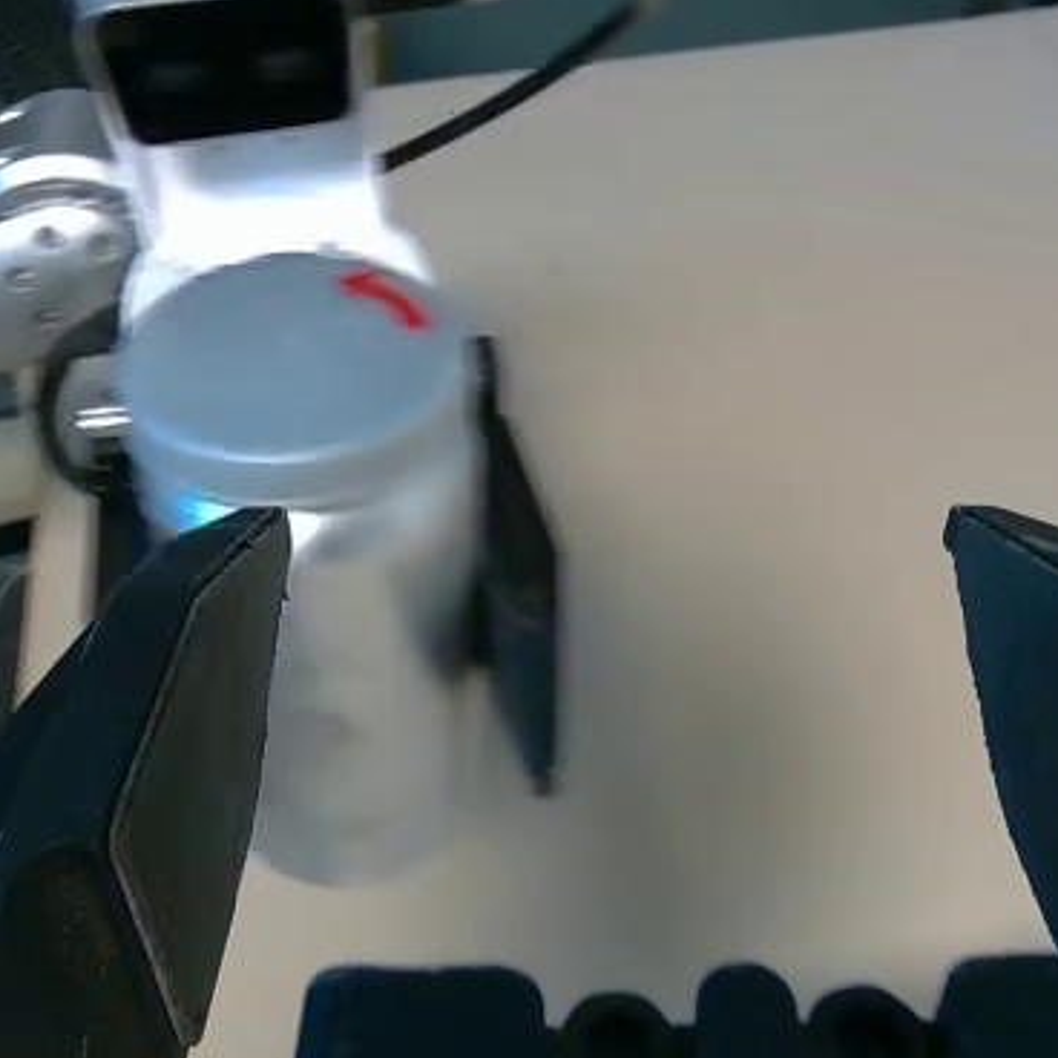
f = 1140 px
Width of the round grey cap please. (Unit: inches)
1.9

